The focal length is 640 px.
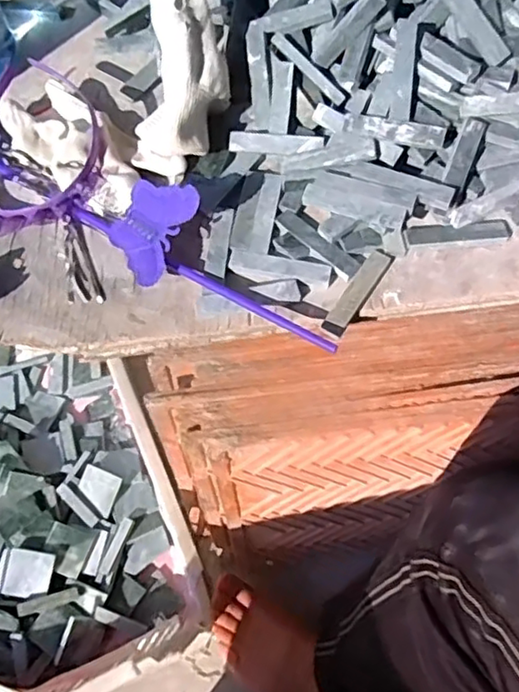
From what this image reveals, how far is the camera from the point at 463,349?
21.76 inches

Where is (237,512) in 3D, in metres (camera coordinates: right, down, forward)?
(-0.023, 0.163, 0.646)

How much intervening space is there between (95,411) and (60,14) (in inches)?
19.27

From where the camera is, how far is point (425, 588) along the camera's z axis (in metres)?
0.41

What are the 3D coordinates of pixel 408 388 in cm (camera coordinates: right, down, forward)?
(12.5, 3.5, 54.2)

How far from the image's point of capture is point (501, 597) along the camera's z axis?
1.197 feet

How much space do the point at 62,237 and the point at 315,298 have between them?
0.17 meters

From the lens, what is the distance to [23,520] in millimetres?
726

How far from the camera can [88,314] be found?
0.38 metres

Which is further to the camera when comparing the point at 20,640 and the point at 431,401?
the point at 20,640

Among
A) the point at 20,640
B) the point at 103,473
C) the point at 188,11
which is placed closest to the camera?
the point at 188,11

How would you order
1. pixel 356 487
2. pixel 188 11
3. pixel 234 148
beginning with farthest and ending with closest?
pixel 356 487, pixel 234 148, pixel 188 11

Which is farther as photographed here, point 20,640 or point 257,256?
point 20,640

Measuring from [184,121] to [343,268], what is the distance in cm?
13.3

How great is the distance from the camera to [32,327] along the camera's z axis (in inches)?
14.93

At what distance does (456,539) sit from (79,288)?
0.27 meters

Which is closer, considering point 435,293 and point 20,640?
point 435,293

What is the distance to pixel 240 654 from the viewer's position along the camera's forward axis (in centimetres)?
69.5

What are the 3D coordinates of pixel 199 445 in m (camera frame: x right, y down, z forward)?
(-0.051, 0.082, 0.543)

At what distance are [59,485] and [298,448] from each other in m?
0.35

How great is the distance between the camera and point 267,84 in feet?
1.35

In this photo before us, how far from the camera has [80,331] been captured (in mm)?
379

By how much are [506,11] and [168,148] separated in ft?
0.77
